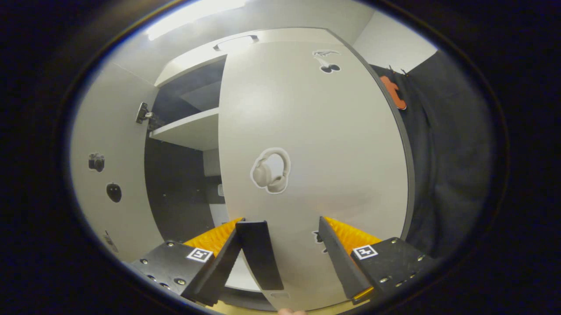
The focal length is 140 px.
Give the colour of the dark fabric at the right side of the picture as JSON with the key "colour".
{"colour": "black"}
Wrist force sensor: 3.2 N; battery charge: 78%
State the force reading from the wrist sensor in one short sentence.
The wrist force sensor reads 3.2 N.
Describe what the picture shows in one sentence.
A gripper with black and yellow jaws is in front of a pale cabinet with stickers on its door and an open section showing a shelf inside.
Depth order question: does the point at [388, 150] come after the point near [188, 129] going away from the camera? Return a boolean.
False
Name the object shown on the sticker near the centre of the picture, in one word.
Headphones
